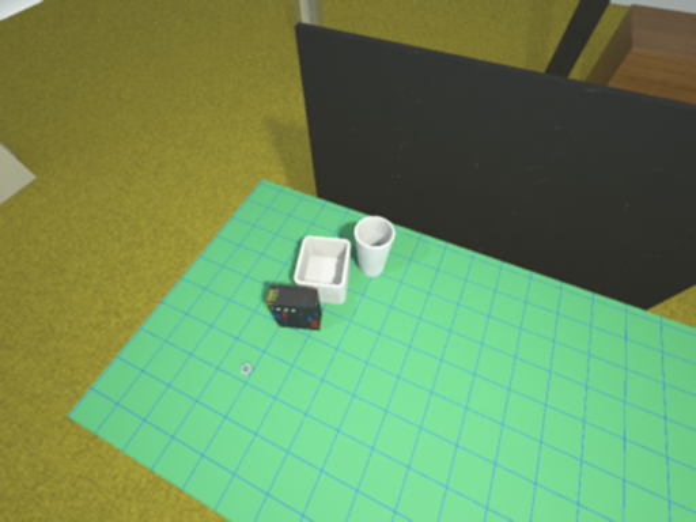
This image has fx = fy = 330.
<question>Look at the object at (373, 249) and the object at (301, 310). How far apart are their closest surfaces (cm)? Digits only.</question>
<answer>10.2</answer>
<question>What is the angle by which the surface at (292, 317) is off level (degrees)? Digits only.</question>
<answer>90</answer>
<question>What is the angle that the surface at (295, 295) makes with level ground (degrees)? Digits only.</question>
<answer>0</answer>
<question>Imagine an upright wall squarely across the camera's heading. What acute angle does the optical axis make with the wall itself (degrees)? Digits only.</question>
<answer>32</answer>
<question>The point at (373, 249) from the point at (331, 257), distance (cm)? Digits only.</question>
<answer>13.7</answer>
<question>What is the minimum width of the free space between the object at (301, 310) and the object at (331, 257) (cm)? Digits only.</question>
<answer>2.2</answer>
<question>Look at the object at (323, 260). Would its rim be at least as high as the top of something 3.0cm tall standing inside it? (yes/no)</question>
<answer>Yes.</answer>
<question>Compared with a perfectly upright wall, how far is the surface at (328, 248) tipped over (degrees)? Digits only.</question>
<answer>0</answer>
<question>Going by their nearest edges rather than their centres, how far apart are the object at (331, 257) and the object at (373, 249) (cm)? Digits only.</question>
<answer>1.2</answer>
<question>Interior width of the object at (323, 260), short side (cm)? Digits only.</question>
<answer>7.7</answer>
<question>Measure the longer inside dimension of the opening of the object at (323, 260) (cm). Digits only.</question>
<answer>9.0</answer>
